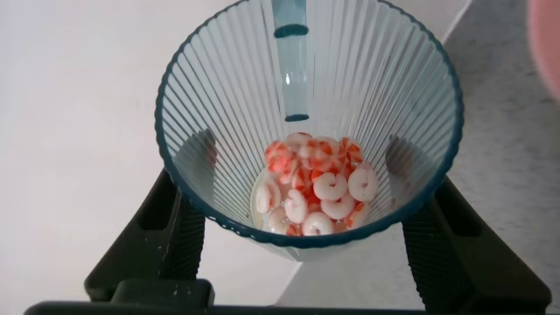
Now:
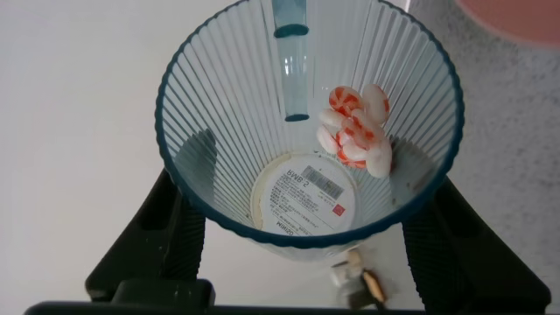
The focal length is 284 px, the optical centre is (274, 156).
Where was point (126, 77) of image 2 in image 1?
[70, 44]
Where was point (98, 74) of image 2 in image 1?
[28, 26]
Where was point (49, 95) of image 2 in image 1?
out of view
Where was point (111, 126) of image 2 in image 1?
[23, 99]
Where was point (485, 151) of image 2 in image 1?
hidden
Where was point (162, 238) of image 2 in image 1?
on the gripper
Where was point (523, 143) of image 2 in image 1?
[520, 250]
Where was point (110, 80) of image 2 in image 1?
[44, 40]
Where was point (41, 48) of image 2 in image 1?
out of view
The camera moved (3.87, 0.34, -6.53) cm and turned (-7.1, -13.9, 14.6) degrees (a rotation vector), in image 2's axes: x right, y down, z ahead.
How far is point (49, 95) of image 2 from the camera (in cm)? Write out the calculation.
Match in image 1: out of view, so can't triangulate
Depth by eye ≈ 38.4 cm
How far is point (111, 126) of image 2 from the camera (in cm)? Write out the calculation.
Match in image 1: (23, 99)
Lens distortion: small
Without the rotation = (23, 99) rotated by (7.1, 13.9, -14.6) degrees = (113, 123)
Disparity in y = 123 − 126 = -3 px, too small to triangulate
Depth by eye ≈ 41.6 cm
